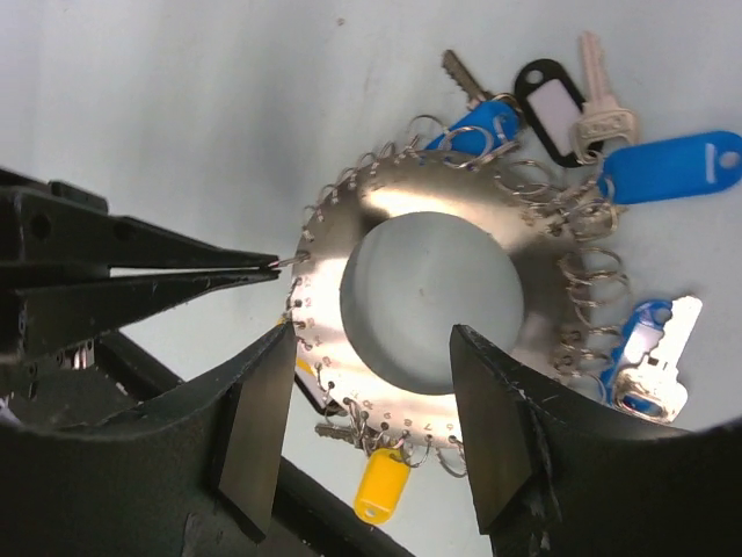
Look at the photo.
<question>With x increasing toward the image's left edge, which of the blue-tagged key near (691, 165) or the blue tag near (472, 142) has the smaller x?</question>
<answer>the blue-tagged key</answer>
<question>Which would be the incorrect pick if the instruction was 'take the one on the right in this view', the blue-tagged key near (691, 165) or the blue tag near (472, 142)?</question>
<answer>the blue tag</answer>
